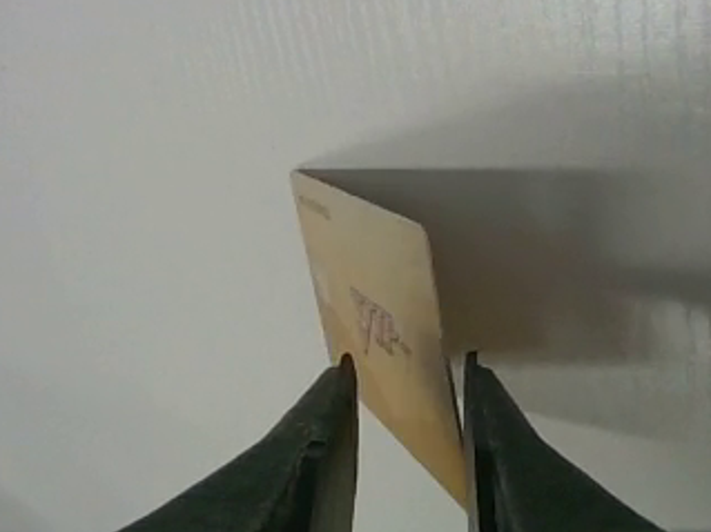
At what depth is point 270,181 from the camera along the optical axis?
0.221m

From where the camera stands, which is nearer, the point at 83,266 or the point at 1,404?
the point at 83,266

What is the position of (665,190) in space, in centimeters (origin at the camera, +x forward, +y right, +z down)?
(14.4, 5.3, -1.3)

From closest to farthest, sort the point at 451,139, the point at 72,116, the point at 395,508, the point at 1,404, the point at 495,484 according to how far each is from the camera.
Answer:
the point at 495,484
the point at 451,139
the point at 395,508
the point at 72,116
the point at 1,404

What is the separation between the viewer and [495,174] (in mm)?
169

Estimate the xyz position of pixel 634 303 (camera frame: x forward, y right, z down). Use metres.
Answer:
(0.156, 0.051, 0.007)

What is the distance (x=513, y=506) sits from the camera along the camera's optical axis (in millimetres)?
86

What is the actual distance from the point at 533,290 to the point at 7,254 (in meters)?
0.252

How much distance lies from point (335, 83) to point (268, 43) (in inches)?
0.88

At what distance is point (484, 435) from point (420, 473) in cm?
11.2

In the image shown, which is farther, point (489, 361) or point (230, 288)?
point (230, 288)

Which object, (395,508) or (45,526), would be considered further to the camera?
(45,526)

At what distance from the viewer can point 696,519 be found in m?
0.162

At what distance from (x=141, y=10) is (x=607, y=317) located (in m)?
0.149

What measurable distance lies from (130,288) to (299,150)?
109 millimetres

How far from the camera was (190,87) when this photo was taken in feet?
0.761

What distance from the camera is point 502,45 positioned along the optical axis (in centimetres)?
15.8

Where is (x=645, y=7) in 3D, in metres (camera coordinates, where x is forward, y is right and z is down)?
(0.136, 0.046, -0.041)

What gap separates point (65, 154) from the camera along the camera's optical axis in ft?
0.963

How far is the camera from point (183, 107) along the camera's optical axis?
0.237m

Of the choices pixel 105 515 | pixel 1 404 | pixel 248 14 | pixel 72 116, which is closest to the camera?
pixel 248 14

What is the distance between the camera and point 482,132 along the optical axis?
0.551 feet

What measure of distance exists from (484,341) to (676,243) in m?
0.052
